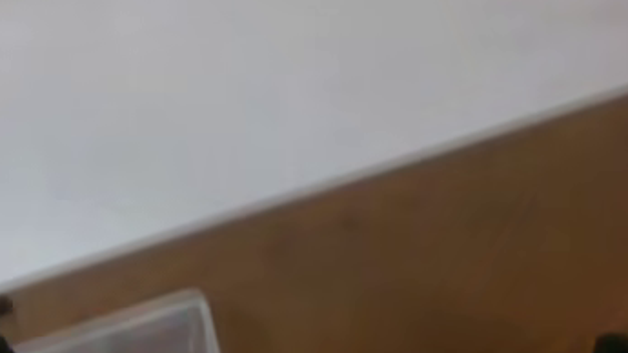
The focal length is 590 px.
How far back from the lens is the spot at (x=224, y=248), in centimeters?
72.9 cm
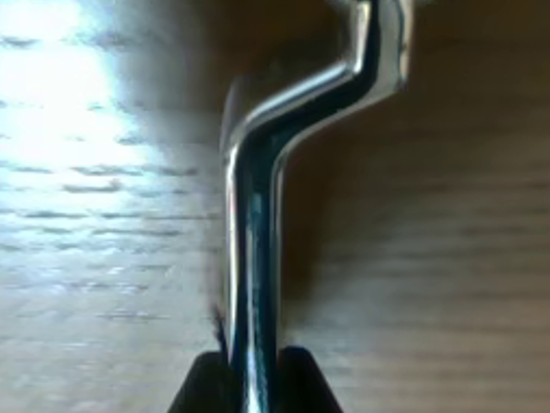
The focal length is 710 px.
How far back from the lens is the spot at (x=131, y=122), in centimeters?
8.0 cm
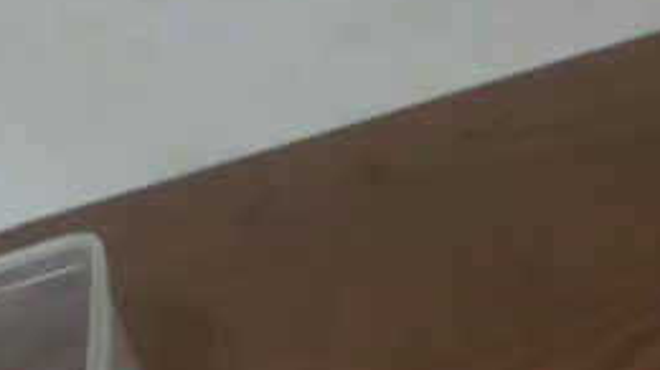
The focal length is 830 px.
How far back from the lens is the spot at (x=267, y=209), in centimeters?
57.9 cm
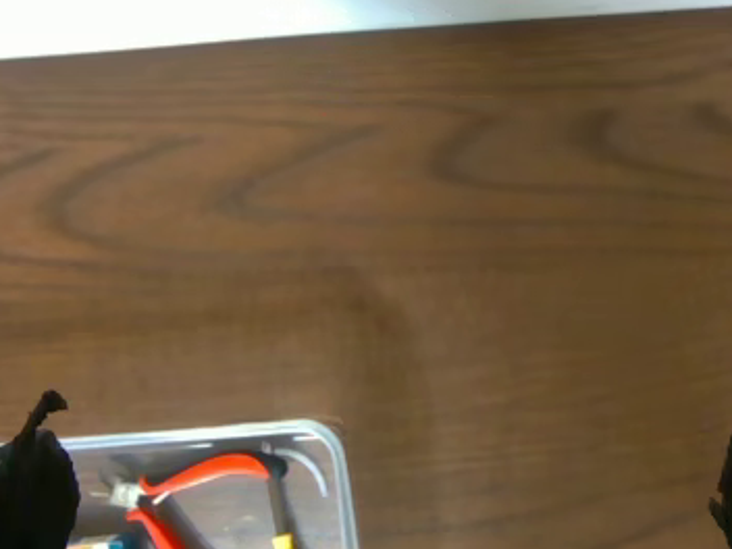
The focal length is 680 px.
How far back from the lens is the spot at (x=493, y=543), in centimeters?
37.6 cm
